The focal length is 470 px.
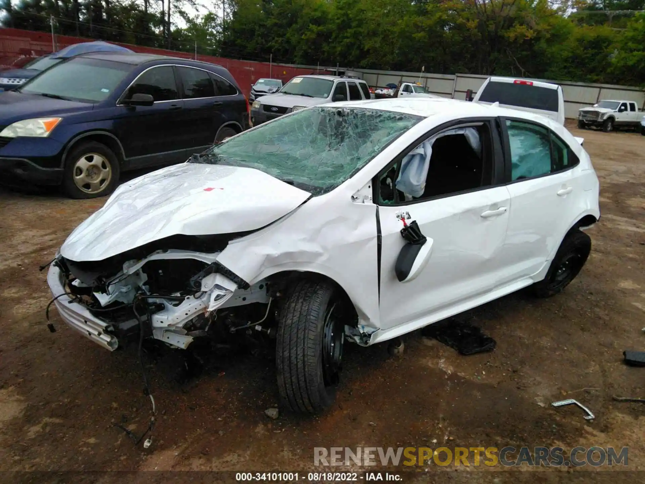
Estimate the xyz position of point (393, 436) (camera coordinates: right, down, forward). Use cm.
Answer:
(39, 106, 257)

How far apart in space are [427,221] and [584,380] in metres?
1.61

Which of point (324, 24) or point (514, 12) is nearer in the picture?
point (514, 12)

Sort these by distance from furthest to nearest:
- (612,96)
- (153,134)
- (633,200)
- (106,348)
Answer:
(612,96)
(633,200)
(153,134)
(106,348)

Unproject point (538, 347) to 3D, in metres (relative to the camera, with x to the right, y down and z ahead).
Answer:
(1.63, 0.80, 3.58)

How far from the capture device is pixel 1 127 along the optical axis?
5.34 meters

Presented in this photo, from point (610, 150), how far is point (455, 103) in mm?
15414

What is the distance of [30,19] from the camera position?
25.5 metres

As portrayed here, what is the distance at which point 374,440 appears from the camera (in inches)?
99.7

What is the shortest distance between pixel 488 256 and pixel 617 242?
12.6ft

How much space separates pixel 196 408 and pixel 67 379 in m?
0.85

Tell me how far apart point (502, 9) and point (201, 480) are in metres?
39.9

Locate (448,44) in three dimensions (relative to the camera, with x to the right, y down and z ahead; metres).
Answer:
(10.41, -16.22, 38.97)

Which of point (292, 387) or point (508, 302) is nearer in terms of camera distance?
point (292, 387)

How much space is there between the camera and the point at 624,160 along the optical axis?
13.9m

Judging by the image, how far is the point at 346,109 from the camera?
11.6 ft

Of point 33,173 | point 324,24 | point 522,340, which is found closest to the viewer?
point 522,340

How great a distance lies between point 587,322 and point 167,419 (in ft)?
11.2

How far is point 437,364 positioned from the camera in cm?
326

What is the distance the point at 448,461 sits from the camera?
8.02ft

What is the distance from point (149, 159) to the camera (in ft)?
21.6

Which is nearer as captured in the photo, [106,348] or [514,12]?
[106,348]

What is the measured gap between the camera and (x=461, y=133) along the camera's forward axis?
11.0ft
